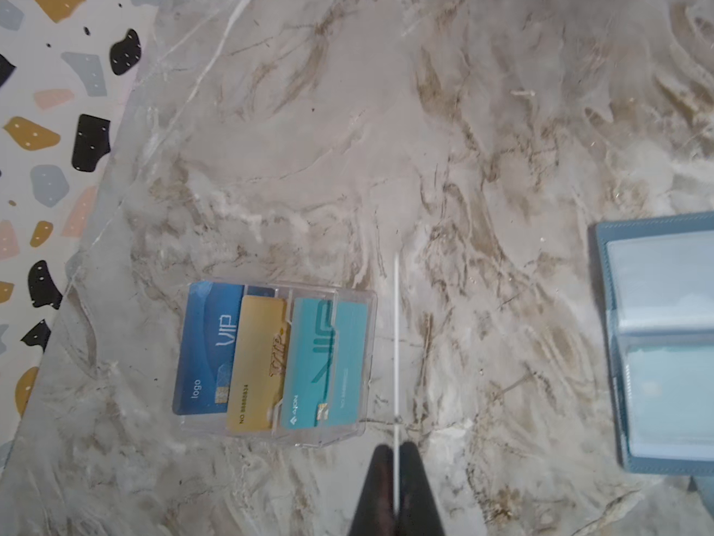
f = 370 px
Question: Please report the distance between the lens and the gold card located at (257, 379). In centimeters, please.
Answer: 26.2 cm.

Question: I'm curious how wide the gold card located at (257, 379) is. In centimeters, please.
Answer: 3.4 cm.

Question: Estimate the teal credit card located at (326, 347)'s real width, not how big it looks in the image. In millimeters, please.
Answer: 58 mm.

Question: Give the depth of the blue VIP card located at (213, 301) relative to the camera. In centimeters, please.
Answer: 26.4 cm.

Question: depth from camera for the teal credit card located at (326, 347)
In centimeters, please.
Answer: 27.1 cm.

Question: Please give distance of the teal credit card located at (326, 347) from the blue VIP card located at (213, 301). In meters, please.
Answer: 0.086 m.

